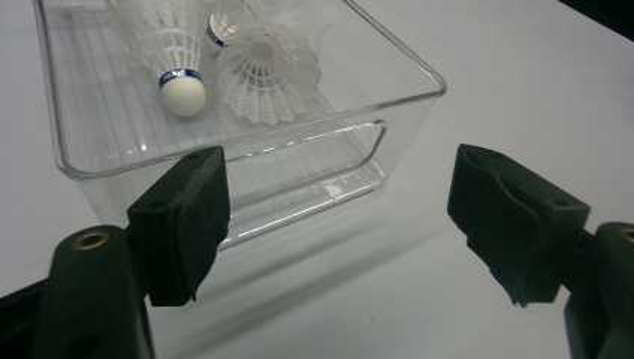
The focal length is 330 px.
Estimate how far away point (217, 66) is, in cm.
23.8
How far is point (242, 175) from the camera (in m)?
0.194
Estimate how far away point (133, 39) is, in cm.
19.7
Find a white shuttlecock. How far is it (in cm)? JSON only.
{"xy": [269, 77], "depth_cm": 24.2}
